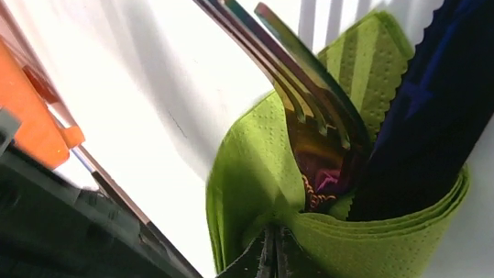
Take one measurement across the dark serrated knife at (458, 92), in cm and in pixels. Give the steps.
Real span ~ 1.6 cm
Endpoints: (409, 64), (492, 112)
Span in pixels = sqrt((492 - 409)**2 + (112 - 64)**2) = 96 px
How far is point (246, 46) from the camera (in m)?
0.079
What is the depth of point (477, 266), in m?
0.082
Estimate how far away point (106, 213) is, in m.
0.135
